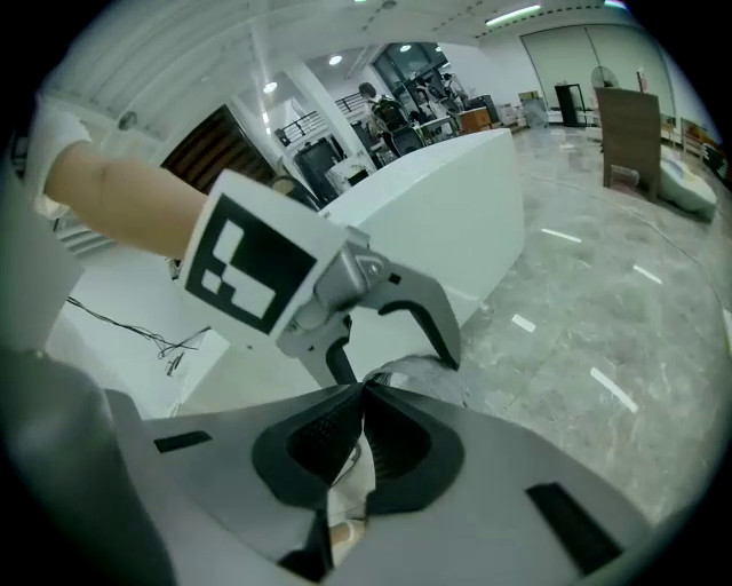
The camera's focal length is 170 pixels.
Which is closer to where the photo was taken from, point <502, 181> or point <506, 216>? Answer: Point <502, 181>.
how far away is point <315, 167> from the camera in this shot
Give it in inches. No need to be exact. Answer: About 84 inches.
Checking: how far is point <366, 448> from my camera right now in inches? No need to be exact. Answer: About 21 inches.
